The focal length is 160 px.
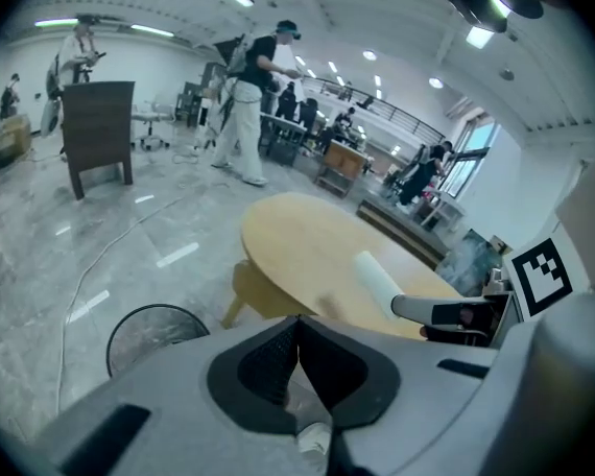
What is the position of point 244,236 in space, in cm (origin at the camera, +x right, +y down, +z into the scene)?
(-9.8, -0.3, 28.4)

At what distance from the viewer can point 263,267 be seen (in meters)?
0.246

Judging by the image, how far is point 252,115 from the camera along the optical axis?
47.96 inches

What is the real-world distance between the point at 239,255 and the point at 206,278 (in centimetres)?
22.1

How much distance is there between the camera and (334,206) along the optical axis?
0.606m

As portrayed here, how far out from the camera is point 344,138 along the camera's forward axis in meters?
3.426

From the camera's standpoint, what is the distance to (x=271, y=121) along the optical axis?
2395 millimetres

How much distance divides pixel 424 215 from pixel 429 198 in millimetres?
433

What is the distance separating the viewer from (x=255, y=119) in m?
1.257

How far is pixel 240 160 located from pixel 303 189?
101.2 centimetres

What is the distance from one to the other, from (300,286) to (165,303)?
1.890 ft

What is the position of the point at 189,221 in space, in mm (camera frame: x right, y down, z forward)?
(-642, -97, 826)

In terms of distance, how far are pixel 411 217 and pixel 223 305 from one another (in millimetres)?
3406

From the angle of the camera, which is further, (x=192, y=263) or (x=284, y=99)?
(x=284, y=99)

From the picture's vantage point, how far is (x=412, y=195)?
8.302 ft

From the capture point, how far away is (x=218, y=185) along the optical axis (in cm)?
128.3

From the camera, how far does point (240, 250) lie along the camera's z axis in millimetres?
837

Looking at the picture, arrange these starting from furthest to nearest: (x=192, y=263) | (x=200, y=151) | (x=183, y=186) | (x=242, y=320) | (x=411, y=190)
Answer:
1. (x=411, y=190)
2. (x=200, y=151)
3. (x=183, y=186)
4. (x=192, y=263)
5. (x=242, y=320)

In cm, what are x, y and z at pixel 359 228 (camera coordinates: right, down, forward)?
(21.9, -3.5, 53.8)

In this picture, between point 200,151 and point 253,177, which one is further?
point 200,151

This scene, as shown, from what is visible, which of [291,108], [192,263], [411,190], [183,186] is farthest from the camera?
[291,108]

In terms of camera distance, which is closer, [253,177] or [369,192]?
[253,177]

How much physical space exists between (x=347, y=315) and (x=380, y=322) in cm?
7.6
